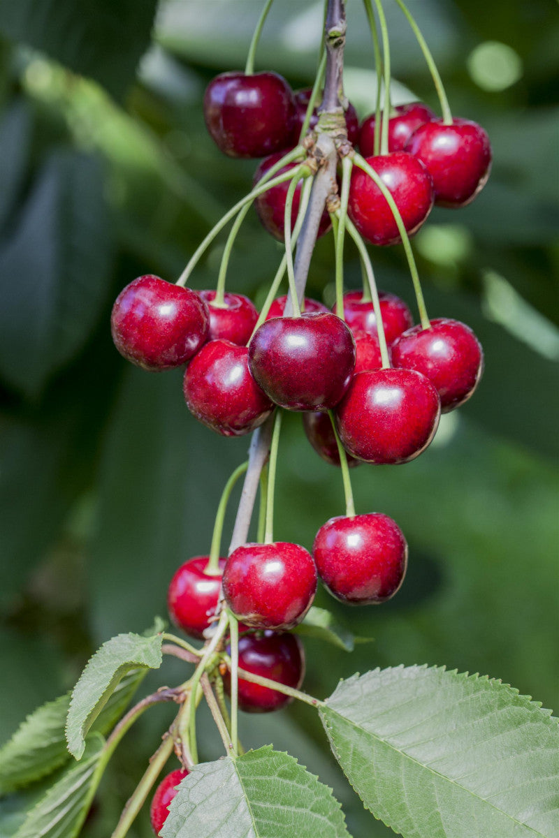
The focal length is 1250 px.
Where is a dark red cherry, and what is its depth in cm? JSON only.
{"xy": [388, 415], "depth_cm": 27.5}
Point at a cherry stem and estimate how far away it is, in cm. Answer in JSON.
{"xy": [402, 234], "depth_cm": 29.8}
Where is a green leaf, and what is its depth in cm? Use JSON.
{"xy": [106, 681], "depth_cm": 26.6}
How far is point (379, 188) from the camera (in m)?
0.296
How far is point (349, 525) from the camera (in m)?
0.293
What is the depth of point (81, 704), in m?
0.264
